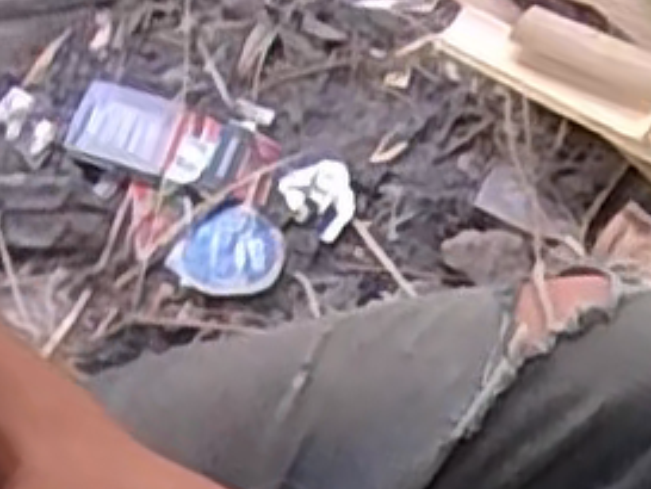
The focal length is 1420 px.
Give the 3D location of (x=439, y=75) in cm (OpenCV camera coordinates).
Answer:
(7.7, -11.3, 97.0)

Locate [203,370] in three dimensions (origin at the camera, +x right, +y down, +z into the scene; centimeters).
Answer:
(-5.0, 5.2, 57.8)

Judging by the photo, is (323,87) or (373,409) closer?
(373,409)

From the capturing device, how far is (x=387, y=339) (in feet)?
1.885

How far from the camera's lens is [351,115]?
95.6cm

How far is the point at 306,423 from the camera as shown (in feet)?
1.823

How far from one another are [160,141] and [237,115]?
55 millimetres

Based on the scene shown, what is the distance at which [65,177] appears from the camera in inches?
36.65

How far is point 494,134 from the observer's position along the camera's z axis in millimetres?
940

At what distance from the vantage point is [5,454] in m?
0.405

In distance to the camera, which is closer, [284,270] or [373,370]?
[373,370]

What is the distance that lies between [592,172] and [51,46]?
1.234 ft

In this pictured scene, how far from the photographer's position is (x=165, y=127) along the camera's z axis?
94.1 centimetres

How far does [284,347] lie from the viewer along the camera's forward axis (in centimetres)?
57.9

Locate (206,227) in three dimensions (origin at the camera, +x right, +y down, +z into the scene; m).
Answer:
(-0.076, -0.010, 0.909)

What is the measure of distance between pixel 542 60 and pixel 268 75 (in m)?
0.193

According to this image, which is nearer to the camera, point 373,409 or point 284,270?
point 373,409

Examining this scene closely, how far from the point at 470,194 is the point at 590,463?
380 mm

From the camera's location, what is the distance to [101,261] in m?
0.903

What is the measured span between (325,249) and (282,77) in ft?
0.438

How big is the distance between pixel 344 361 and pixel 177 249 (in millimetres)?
348
